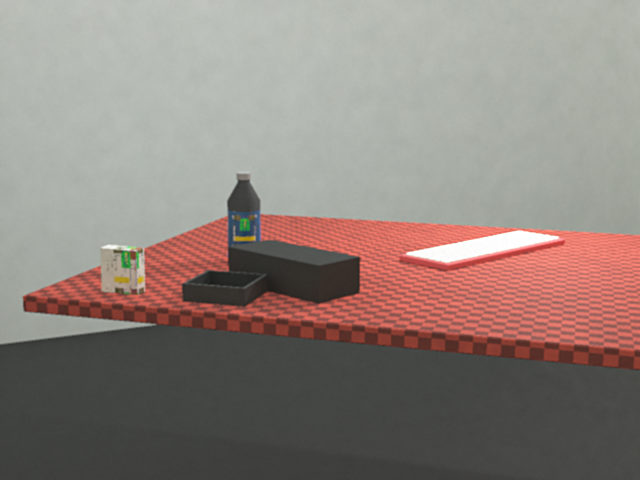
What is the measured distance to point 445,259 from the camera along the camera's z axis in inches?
73.05

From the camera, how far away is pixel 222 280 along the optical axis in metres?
1.653

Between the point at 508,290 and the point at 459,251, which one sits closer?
the point at 508,290

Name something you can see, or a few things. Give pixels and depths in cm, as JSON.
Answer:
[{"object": "keyboard", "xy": [481, 250], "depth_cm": 194.7}, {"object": "box", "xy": [298, 269], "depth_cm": 157.6}]

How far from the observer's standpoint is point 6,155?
12.188 ft

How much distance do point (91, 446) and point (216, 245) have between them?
1077mm

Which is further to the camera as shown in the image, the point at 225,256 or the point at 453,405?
the point at 453,405

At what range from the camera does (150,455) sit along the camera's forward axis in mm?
2740

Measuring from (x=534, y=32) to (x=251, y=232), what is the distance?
137.35 inches

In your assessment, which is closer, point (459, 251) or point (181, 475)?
point (459, 251)

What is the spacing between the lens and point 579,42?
16.538ft

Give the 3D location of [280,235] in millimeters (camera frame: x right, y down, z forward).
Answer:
(-96, -11, 2197)

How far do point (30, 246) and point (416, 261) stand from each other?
2412 mm

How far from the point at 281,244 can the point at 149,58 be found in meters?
2.435

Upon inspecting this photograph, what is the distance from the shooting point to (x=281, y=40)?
165.36 inches

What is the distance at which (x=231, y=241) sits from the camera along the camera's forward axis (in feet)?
6.063

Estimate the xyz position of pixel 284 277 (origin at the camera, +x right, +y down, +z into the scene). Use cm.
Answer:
(-6.3, 6.7, 160.3)

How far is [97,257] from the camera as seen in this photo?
13.007 ft
